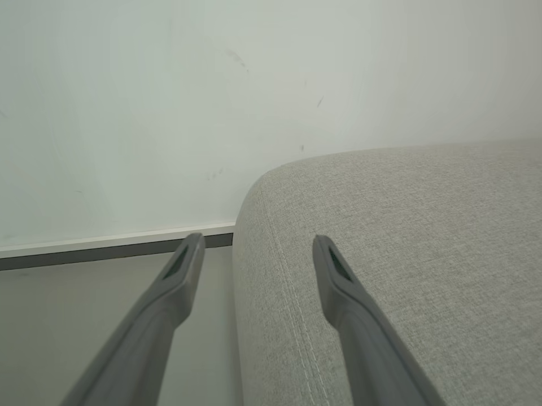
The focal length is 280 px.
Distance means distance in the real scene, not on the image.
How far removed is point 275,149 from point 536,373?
1.743 feet

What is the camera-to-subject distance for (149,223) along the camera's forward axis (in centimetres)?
64.1

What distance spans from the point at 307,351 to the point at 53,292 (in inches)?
26.22

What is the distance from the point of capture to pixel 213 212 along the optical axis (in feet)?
2.160

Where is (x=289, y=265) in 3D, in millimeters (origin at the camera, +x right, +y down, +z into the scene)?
(15, 52, 220)

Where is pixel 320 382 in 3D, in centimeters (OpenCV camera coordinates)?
(2.8, 10.2, 14.7)

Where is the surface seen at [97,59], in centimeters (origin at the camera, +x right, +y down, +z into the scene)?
(-28.9, -23.9, 45.4)

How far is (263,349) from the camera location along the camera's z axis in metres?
0.193

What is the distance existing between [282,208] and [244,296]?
0.096 meters

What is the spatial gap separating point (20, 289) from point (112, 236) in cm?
23.4

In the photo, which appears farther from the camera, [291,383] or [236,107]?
[236,107]

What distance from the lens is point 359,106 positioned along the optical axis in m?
0.584

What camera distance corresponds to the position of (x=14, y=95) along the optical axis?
453 millimetres

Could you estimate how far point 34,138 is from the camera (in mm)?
494

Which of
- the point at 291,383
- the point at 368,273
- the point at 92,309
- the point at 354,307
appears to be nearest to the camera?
the point at 354,307

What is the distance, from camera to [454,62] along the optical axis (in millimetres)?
565

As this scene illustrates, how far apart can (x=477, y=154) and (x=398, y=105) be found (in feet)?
1.059

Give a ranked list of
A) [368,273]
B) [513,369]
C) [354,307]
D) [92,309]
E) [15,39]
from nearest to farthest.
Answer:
[354,307] < [513,369] < [368,273] < [15,39] < [92,309]

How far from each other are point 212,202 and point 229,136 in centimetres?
16.5

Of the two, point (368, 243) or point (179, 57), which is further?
point (179, 57)

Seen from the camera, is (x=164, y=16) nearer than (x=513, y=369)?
No

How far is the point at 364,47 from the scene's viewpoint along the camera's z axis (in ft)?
1.719

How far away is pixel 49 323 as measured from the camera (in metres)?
0.509
